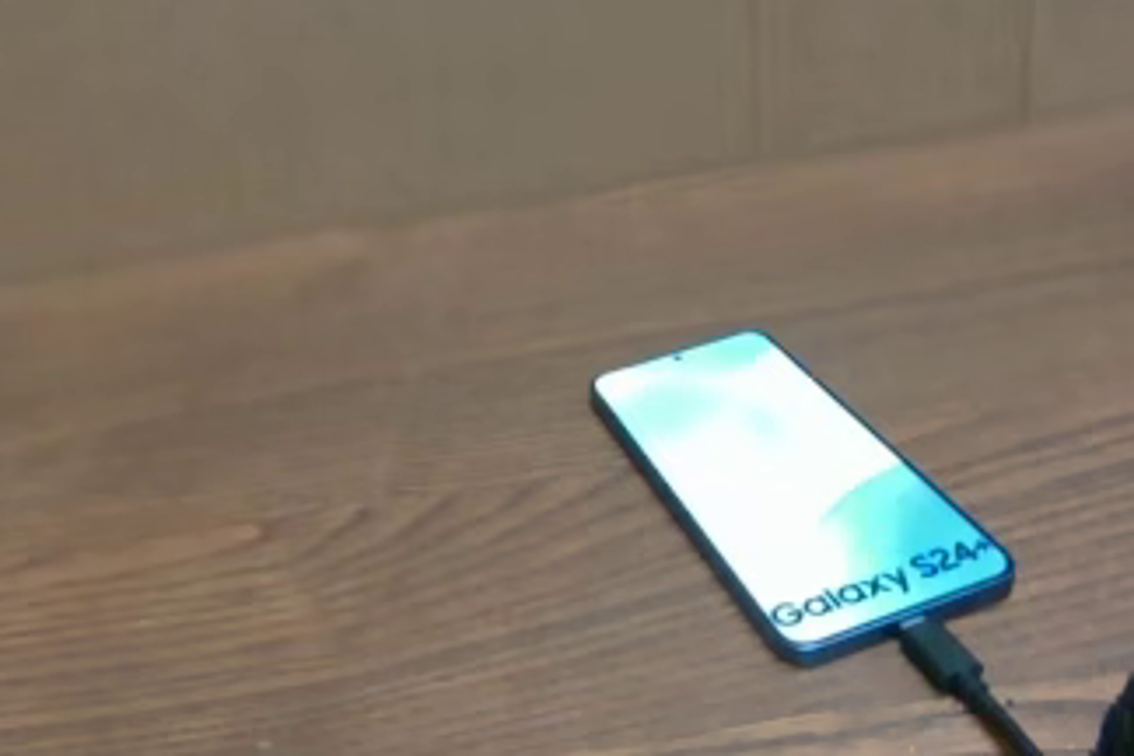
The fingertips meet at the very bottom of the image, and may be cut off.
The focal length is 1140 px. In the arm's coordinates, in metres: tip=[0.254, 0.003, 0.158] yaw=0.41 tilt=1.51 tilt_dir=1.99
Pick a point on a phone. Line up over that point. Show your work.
Phone: at (845, 547)
Going straight down, the gripper lands: below the picture
Error right in the picture: about 0.089 m
Error up in the picture: about 0.199 m
Picture right, in the arm's axes = (cos(yaw), sin(yaw)) = (cos(0.41), sin(0.41)) = (0.917, 0.399)
Picture up, in the arm's axes = (-sin(yaw), cos(yaw)) = (-0.399, 0.917)
Move = error right * picture right + error up * picture up = 0.089 * (0.917, 0.399) + 0.199 * (-0.399, 0.917) = (0.002, 0.218) m
Target = tip + move = (0.254, 0.003) + (0.002, 0.218) = (0.256, 0.221) m
Length of the move = sqrt(0.002^2 + 0.218^2) = 0.218 m
Already lined up (within 0.02 m)? 0.218 >= 0.02, so no
